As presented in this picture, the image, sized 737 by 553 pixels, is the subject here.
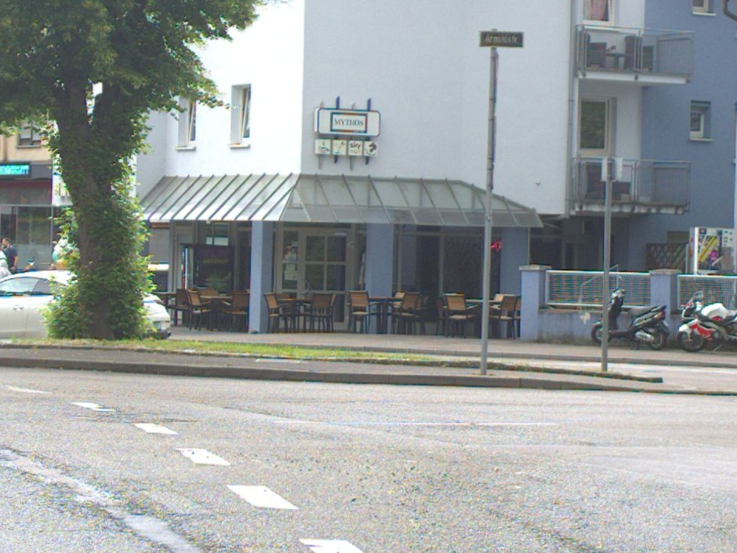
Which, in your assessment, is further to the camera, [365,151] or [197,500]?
[365,151]

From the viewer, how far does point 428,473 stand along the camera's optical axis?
60.6 feet

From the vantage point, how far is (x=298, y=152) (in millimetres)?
57520

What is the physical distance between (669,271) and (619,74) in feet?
16.4

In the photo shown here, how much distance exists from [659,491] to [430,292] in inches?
1486

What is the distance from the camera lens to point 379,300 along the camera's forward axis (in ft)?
181

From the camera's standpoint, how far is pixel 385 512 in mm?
15633

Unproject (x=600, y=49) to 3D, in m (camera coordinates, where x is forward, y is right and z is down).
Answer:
(58.54, 5.03, -4.89)

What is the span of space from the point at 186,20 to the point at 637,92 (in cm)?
2294

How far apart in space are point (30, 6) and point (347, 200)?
59.7 feet

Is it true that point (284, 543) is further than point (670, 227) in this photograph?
No

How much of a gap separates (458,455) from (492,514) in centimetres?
457

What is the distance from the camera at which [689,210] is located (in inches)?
2341

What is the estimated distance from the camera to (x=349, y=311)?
5752cm

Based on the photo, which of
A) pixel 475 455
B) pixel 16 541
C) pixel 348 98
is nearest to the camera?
pixel 16 541

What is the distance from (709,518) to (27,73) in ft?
72.6

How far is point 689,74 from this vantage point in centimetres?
5937

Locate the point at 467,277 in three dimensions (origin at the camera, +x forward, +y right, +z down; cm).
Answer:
(6047, 223, 2)

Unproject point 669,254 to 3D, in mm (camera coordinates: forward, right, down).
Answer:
(60890, 6794, -497)

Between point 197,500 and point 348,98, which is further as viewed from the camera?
point 348,98

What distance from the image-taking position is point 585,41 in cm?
5852

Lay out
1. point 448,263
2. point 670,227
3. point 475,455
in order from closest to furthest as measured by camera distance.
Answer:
point 475,455, point 670,227, point 448,263

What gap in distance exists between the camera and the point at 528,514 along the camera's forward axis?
52.0ft
